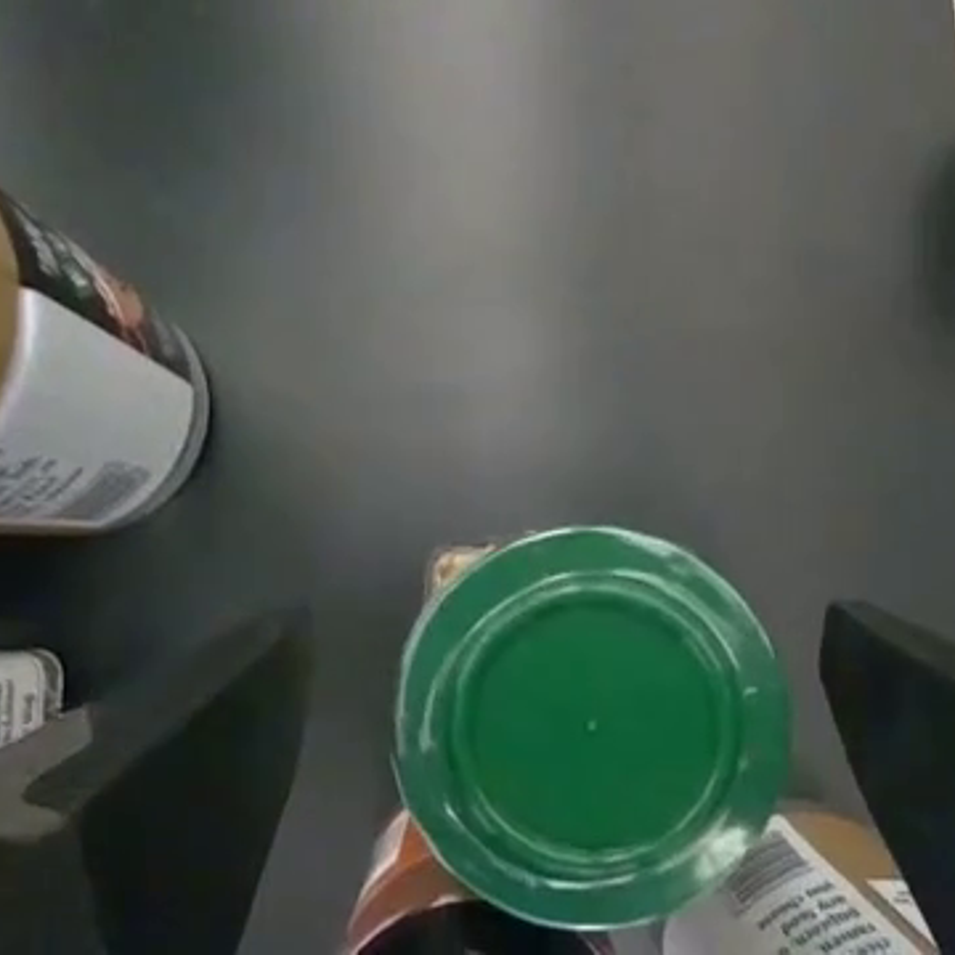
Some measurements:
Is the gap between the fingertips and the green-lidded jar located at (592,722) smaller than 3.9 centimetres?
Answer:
Yes.
